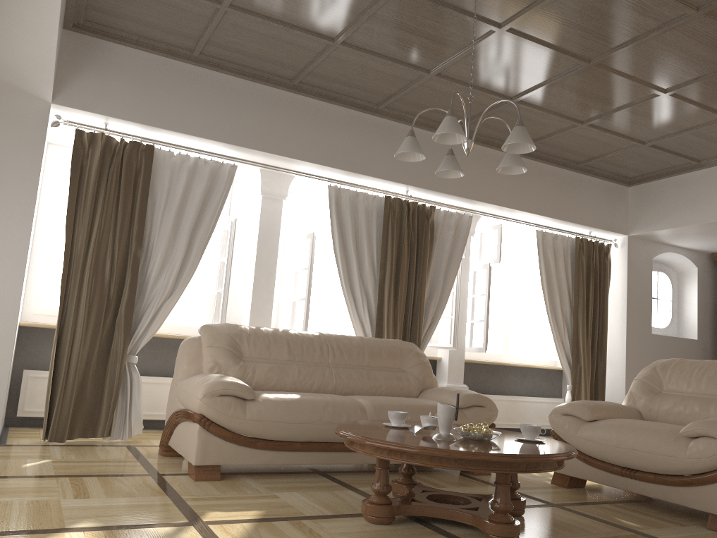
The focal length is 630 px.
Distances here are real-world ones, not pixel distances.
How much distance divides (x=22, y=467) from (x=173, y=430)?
33.7 inches

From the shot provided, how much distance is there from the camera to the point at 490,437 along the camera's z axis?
114 inches

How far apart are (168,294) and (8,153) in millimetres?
1440

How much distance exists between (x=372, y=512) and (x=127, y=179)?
3.08 meters

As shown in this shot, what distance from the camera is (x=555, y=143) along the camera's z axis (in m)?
5.98

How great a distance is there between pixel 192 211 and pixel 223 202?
0.90 ft

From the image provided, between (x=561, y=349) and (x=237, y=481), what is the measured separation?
419 centimetres

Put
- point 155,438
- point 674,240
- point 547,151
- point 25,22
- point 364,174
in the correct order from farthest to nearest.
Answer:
point 674,240 → point 547,151 → point 364,174 → point 155,438 → point 25,22

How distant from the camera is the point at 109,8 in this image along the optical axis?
416cm

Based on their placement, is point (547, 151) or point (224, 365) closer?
point (224, 365)

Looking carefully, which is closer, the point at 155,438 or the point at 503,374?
the point at 155,438

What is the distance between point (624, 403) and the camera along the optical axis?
4.49 metres

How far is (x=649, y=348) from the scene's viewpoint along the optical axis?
273 inches

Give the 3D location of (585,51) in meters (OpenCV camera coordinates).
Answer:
(1.54, -1.47, 4.24)

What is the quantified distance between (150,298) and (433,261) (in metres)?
2.58

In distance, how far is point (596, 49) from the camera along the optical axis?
4.20 m

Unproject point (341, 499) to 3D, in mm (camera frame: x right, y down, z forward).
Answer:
(-87, 1192, 3233)

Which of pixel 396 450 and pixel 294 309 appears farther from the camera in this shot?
pixel 294 309

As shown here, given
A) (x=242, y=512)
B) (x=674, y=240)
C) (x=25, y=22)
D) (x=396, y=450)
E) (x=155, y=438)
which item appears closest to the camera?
(x=396, y=450)

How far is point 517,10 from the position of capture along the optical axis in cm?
381

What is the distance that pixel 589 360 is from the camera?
21.5 ft

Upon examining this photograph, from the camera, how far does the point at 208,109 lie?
4.83 meters

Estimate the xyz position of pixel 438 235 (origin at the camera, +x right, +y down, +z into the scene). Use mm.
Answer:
(756, -315, 5932)
